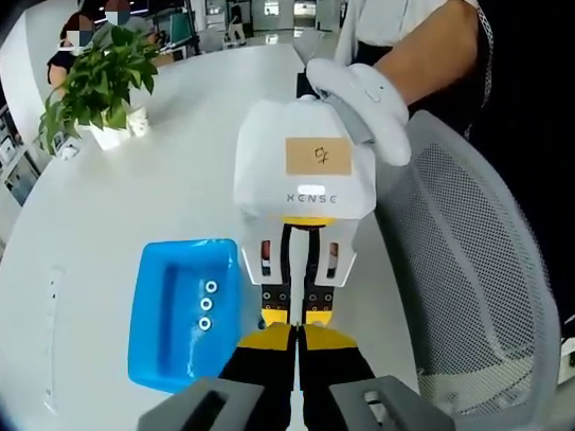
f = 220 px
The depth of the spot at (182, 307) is 9in.
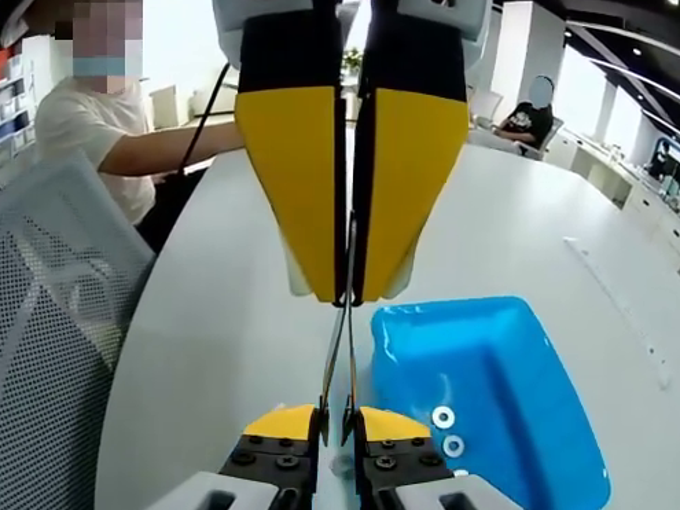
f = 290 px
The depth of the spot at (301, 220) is 2in.
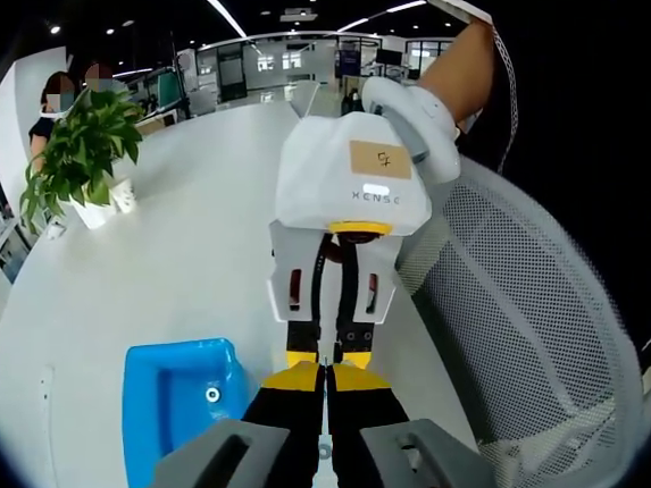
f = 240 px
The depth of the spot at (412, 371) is 8in.
